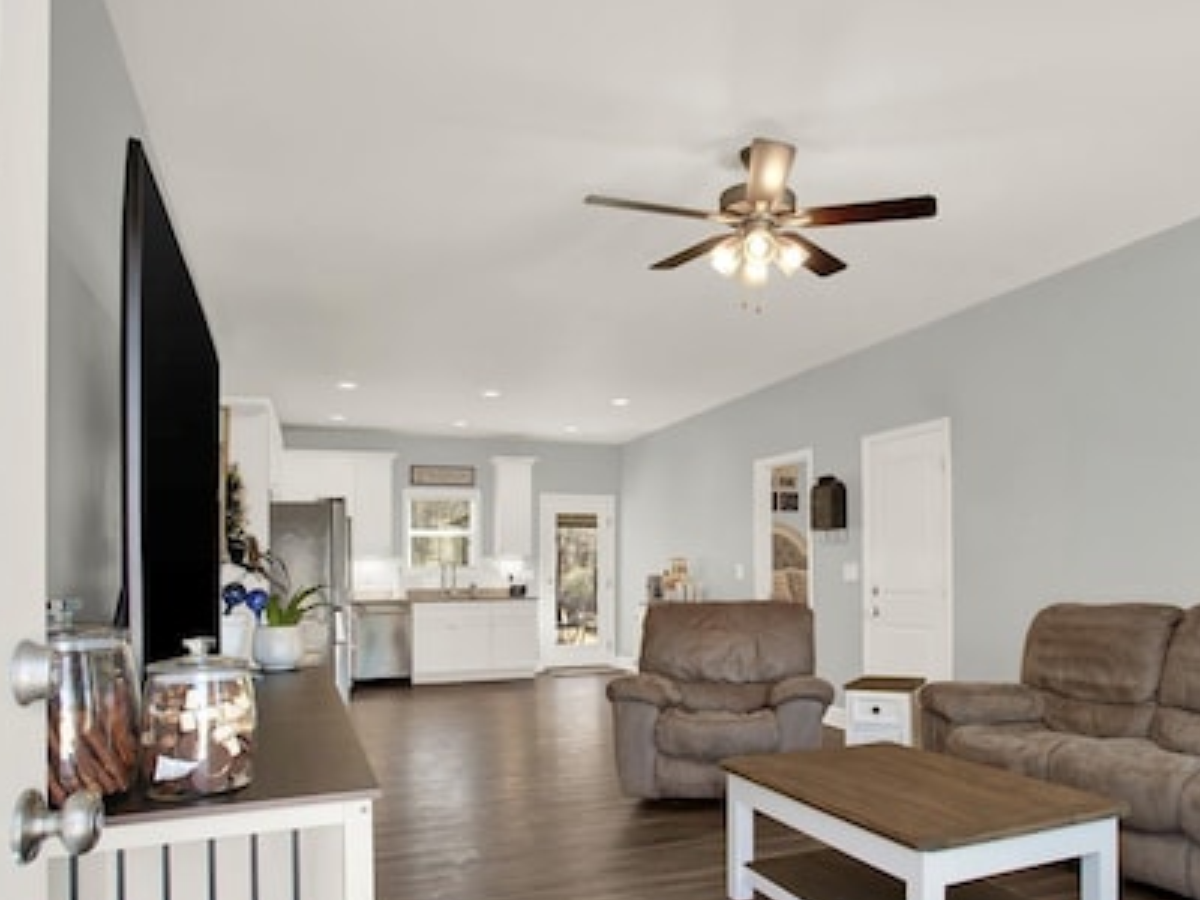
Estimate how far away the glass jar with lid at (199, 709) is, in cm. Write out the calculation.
Edges: (199, 637), (199, 799)
Physical size ≈ 25.4 cm
Size in the image = 799 - 637 = 162 px
Focal length ≈ 890 px
Depth = focal length * physical size / size in the image = 890 * 25.4 / 162 = 139.5 cm
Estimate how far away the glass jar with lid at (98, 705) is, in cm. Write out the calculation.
Edges: (107, 626), (107, 806)
Physical size ≈ 26.1 cm
Size in the image = 806 - 626 = 180 px
Depth = focal length * physical size / size in the image = 890 * 26.1 / 180 = 129.1 cm
